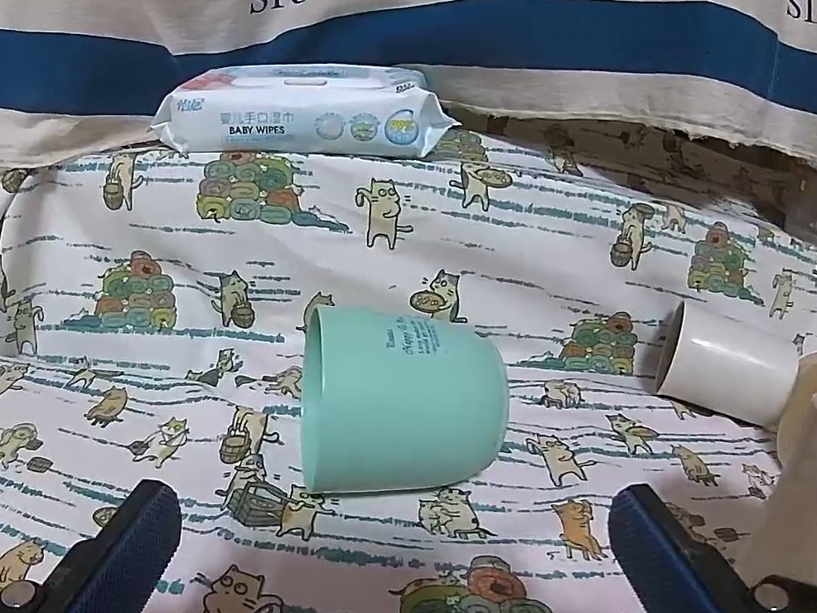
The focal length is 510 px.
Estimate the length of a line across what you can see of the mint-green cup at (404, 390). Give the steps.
Physical span ≈ 8.1 cm
Opposite edges: (404, 316), (404, 489)
Apparent span = 489 - 316 = 173 px
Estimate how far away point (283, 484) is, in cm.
25.1
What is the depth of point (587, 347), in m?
0.413
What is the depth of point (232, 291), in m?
0.372
